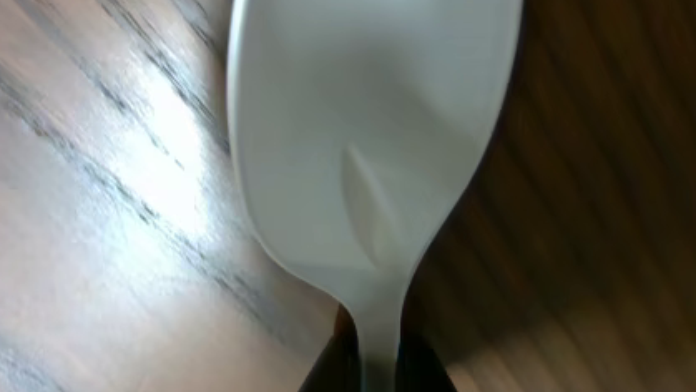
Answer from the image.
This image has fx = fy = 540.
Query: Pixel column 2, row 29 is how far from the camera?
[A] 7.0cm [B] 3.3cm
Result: [A]
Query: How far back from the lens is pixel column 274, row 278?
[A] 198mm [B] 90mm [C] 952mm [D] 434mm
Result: [B]
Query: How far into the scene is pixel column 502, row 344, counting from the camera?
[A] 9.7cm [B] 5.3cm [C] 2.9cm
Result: [A]
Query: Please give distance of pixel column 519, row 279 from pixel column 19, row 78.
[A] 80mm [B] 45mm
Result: [A]
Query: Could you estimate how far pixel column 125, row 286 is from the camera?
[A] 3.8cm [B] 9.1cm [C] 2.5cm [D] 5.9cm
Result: [B]
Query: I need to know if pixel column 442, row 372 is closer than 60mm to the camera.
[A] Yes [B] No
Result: [B]
